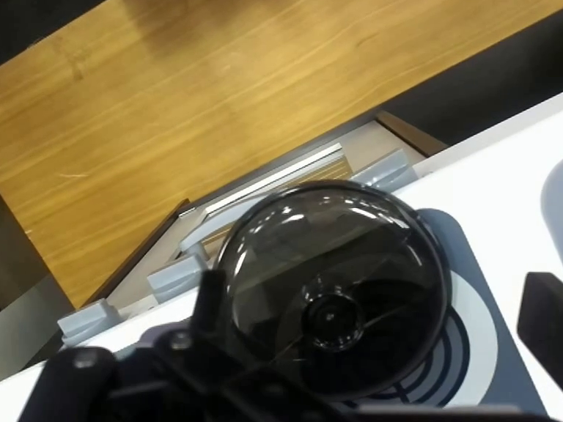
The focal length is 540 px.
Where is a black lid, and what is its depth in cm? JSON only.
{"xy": [331, 281], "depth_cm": 27.3}
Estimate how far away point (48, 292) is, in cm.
101.3
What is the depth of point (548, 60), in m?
0.65
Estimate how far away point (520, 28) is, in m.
0.71
